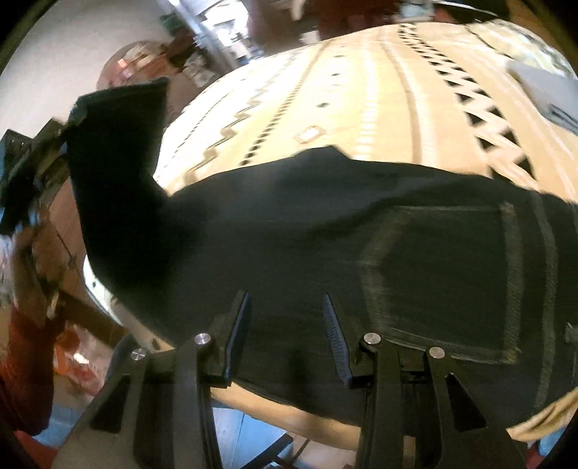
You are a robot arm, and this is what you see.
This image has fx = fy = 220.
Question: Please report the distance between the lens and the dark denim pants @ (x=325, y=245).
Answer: 20.2 centimeters

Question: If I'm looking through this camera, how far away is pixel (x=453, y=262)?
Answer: 14.6 centimeters

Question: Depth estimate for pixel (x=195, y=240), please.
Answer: 27.4 centimeters

